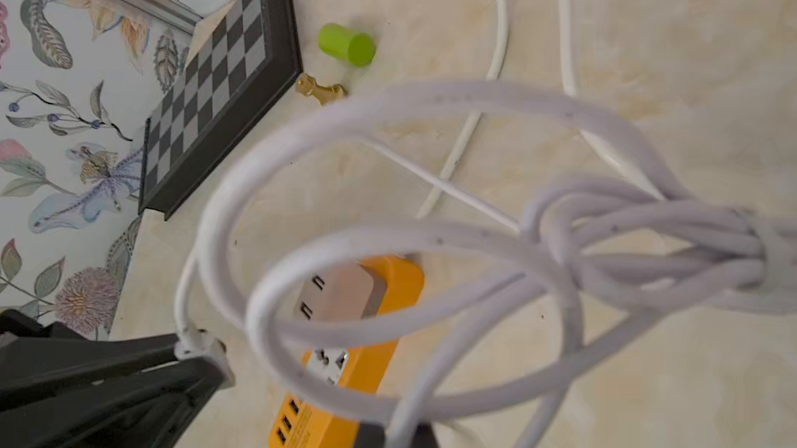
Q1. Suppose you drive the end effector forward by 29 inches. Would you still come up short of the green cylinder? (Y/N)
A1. N.

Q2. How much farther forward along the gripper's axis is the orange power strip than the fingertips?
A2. 6.0 inches.

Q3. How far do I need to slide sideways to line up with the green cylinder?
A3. Left by 1.9 inches.

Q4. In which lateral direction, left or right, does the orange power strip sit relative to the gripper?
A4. Left.

